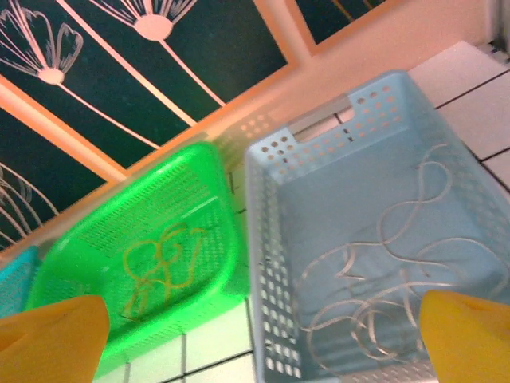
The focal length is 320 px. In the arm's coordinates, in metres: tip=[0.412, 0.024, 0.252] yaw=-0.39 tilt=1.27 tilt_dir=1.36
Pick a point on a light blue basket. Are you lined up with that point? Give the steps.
Light blue basket: pixel (321, 191)
Spot straight below the gripper: below the image
Gap right in the image ≈ -0.033 m
Gap up in the image ≈ 0.247 m
Image right, in the arm's axes = (cos(yaw), sin(yaw)) = (cos(-0.39), sin(-0.39)) = (0.925, -0.380)
Image up, in the arm's axes = (-sin(yaw), cos(yaw)) = (0.380, 0.925)
Move = gap right × image right + gap up × image up = -0.033 × (0.925, -0.380) + 0.247 × (0.380, 0.925) = (0.063, 0.241) m
New position = tip + move = (0.412, 0.024) + (0.063, 0.241) = (0.475, 0.265) m
Distance to move = √(0.063² + 0.241²) = 0.249 m
Lined up (within 0.02 m)? 0.249 ≥ 0.02, so no
